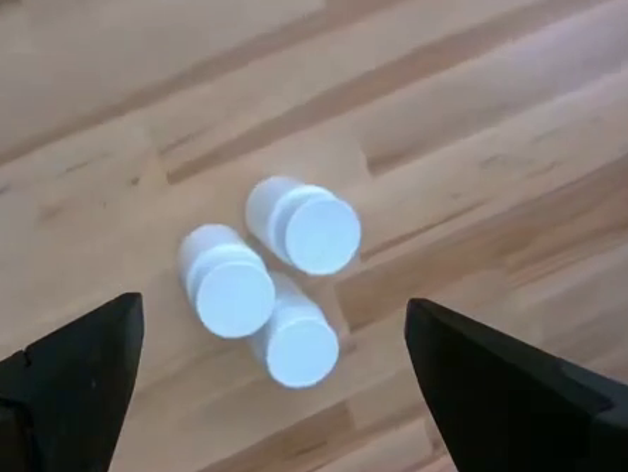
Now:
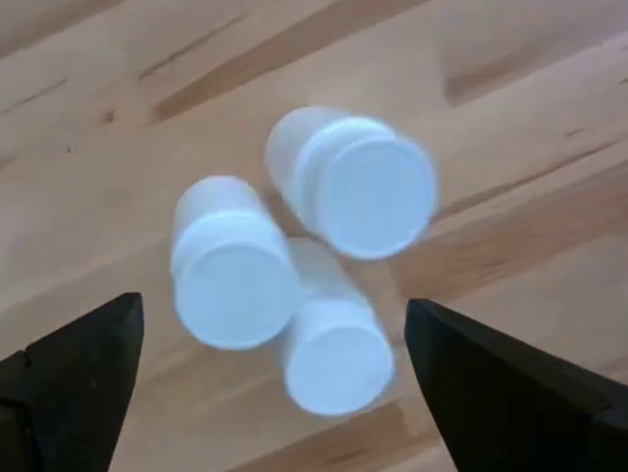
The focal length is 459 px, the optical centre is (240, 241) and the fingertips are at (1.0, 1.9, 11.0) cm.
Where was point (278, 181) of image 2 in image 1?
[255, 227]
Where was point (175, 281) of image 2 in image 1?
[195, 290]
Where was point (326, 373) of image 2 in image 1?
[296, 352]
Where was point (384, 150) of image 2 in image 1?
[330, 205]
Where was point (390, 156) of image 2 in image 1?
[333, 209]
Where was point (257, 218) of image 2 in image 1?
[244, 249]
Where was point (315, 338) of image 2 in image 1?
[288, 327]
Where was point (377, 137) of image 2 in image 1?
[324, 197]
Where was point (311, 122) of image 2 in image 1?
[281, 186]
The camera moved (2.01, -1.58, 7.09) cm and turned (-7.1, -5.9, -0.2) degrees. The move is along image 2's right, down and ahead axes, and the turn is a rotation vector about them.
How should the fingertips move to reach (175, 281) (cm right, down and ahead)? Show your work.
In image 1: (195, 290)
Lens distortion: small
With the camera's turn undone = (195, 290) rotated by (7.1, 5.9, 0.2) degrees = (243, 233)
Shift in x = 243 - 175 = 68 px
Pixels from centre = 243 - 240 = 3 px
Depth = (focal length * move right - pixels from centre * move ahead) / shift = (459 * 2.01 - 3 * 7.09) / 68 = (922.59 - 21.27) / 68 = 901.32 / 68 = 13.3 cm
Right of the camera = (x - centre x) * depth / focal length = (175 - 240) * 13.3 / 459 = -1.9 cm
Down from the camera = (y - centre y) * depth / focal length = (281 - 241) * 13.3 / 459 = 1.2 cm
Offset = (right, down, depth) - fingertips = (-1.9, 1.2, 13.3) - (1.0, 1.9, 11.0) = (-2.9, -0.7, 2.3) cm
Would closing now pinch that exact spot? no
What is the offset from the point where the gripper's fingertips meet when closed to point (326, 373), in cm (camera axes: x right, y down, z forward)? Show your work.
In image 1: (296, 352)
Lens distortion: small
With the camera's turn undone = (296, 352) rotated by (7.1, 5.9, 0.2) degrees = (343, 295)
Shift in y = 295 - 373 = -78 px
Pixels from centre = 295 - 241 = 54 px
Depth = (focal length * move down - pixels from centre * move ahead) / shift = (459 * (-1.58) - 54 * 7.09) / (-78) = (-725.22 - 382.86) / (-78) = -1108.08 / (-78) = 14.2 cm
Right of the camera = (x - centre x) * depth / focal length = (326 - 240) * 14.2 / 459 = 2.7 cm
Down from the camera = (y - centre y) * depth / focal length = (373 - 241) * 14.2 / 459 = 4.1 cm
Offset = (right, down, depth) - fingertips = (2.7, 4.1, 14.2) - (1.0, 1.9, 11.0) = (1.7, 2.2, 3.2) cm
Would closing now pinch that exact spot? no
